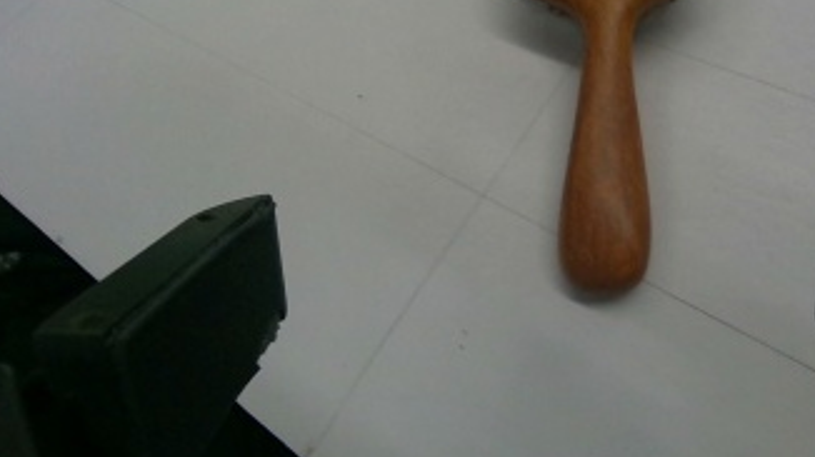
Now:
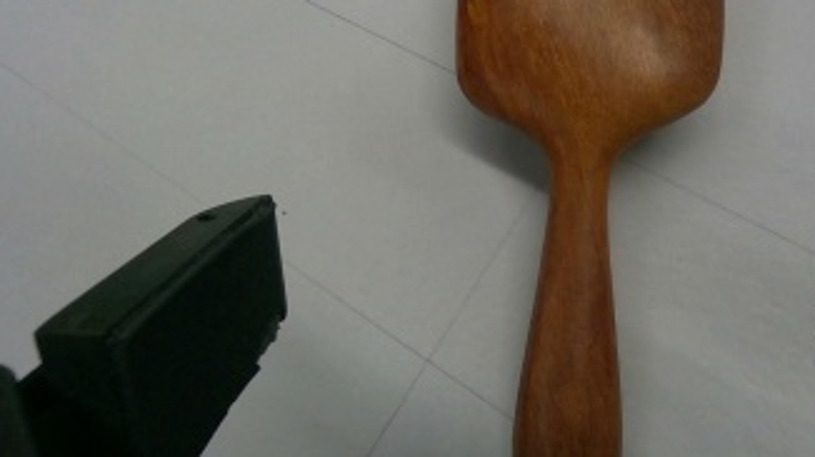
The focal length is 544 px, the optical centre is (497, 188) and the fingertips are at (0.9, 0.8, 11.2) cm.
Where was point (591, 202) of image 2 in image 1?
[617, 45]
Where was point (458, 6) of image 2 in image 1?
out of view
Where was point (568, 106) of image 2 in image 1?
out of view
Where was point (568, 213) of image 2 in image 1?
[597, 53]
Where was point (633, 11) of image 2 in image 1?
out of view
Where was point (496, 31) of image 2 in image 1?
out of view
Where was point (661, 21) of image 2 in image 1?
out of view
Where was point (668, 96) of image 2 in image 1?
out of view
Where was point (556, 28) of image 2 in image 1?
out of view
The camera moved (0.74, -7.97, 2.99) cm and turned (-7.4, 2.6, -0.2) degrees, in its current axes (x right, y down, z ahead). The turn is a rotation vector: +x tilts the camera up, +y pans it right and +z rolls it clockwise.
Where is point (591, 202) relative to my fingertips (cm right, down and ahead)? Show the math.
Same point in image 1: (617, 45)
Lens distortion: small
With the camera's turn undone = (617, 45) rotated by (7.4, -2.6, 0.2) degrees = (597, -31)
Disparity in y = -31 - 202 = -233 px
Pixels from centre = -31 - 188 = -219 px
Depth = (focal length * move down - pixels from centre * move ahead) / disparity = (544 * (-7.97) - (-219) * 2.99) / (-233) = (-4335.68 - (-654.81)) / (-233) = -3680.87 / (-233) = 15.8 cm
Right of the camera = (x - centre x) * depth / focal length = (591 - 497) * 15.8 / 544 = 2.7 cm
Down from the camera = (y - centre y) * depth / focal length = (202 - 188) * 15.8 / 544 = 0.4 cm
From the fingertips = (right, down, depth) - fingertips = (2.7, 0.4, 15.8) - (0.9, 0.8, 11.2) = (1.8, -0.4, 4.6) cm
Is that point where the fingertips would close? no
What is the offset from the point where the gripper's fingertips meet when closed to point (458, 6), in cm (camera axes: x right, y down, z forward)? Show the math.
Same point in image 1: out of view, so can't triangulate
Depth by eye ~ 17.7 cm
Right of the camera = (x - centre x) * depth / focal length = (458 - 497) * 17.7 / 544 = -1.3 cm
Down from the camera = (y - centre y) * depth / focal length = (6 - 188) * 17.7 / 544 = -5.9 cm
From the fingertips = (right, down, depth) - fingertips = (-1.3, -5.9, 17.7) - (0.9, 0.8, 11.2) = (-2.2, -6.7, 6.5) cm
Is that point where the fingertips would close? no
